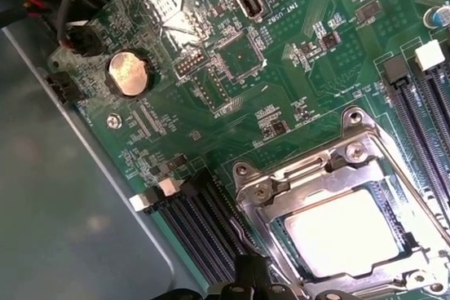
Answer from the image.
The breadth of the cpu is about 4.3 centimetres.
